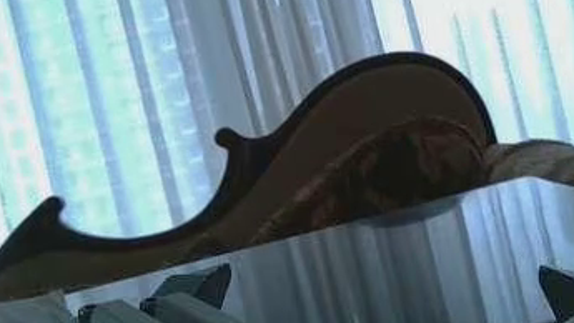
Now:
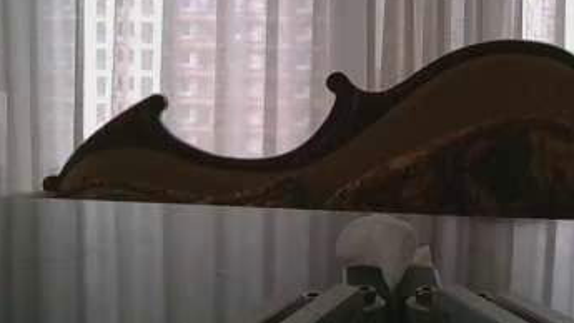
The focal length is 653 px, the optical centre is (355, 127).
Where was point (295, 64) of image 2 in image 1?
[181, 130]
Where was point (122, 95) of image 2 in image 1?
[9, 209]
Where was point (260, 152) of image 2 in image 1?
[170, 224]
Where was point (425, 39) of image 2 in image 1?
[296, 73]
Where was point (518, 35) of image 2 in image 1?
[380, 50]
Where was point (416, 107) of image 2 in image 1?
[304, 139]
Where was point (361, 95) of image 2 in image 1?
[251, 143]
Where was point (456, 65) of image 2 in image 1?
[331, 91]
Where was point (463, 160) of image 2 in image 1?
[358, 176]
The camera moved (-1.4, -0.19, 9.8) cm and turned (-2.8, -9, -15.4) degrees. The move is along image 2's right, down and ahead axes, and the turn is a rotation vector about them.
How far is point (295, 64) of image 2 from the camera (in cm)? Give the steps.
Match in image 1: (181, 130)
Lens distortion: small
Corrected for the turn = (181, 130) rotated by (2.8, 9, 15.4) degrees = (295, 67)
Parallax in y = 67 - 64 = 3 px, too small to triangulate
Depth by eye ≈ 247.9 cm
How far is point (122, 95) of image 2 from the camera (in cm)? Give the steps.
Match in image 1: (9, 209)
Lens distortion: small
Corrected for the turn = (9, 209) rotated by (2.8, 9, 15.4) degrees = (126, 98)
Parallax in x = 126 - 122 = 4 px, too small to triangulate
Depth by eye ≈ 251.7 cm
